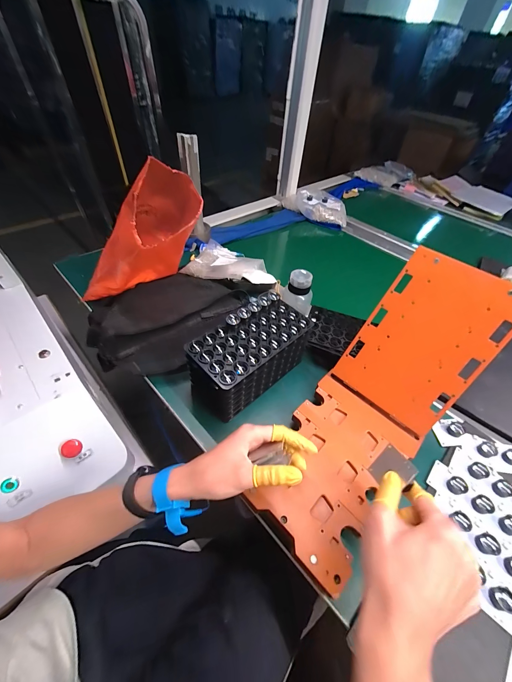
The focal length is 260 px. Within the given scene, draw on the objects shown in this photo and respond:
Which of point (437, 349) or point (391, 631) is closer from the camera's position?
point (391, 631)

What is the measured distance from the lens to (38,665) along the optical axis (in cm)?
31.4

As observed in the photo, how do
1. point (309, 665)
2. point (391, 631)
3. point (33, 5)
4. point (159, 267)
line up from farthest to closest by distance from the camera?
point (33, 5) > point (159, 267) > point (309, 665) > point (391, 631)

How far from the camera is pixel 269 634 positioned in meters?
0.364

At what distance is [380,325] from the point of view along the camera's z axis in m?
0.406

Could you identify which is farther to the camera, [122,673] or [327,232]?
[327,232]

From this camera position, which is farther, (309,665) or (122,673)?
(309,665)

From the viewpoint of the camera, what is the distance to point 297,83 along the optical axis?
82.0 cm

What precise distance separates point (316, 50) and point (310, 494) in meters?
1.128

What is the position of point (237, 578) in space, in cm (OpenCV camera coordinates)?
(-2.8, 36.6, 40.3)

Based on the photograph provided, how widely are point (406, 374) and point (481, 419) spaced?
0.191m

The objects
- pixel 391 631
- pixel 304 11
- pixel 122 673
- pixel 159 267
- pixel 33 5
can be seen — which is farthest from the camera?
pixel 33 5

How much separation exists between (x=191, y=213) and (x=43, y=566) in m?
0.600

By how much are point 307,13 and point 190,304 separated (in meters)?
0.895

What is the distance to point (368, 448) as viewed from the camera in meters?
0.377

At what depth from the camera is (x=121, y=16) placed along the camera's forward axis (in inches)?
45.73

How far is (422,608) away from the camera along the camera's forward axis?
0.631ft

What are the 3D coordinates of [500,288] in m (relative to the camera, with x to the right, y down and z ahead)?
(0.319, -0.069, 0.335)

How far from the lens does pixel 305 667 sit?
1.393 ft

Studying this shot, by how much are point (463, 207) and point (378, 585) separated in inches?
54.96

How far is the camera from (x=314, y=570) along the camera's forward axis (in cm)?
28.5

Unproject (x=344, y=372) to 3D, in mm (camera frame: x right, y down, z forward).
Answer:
(149, 52, 436)

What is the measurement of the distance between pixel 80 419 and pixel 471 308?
636mm
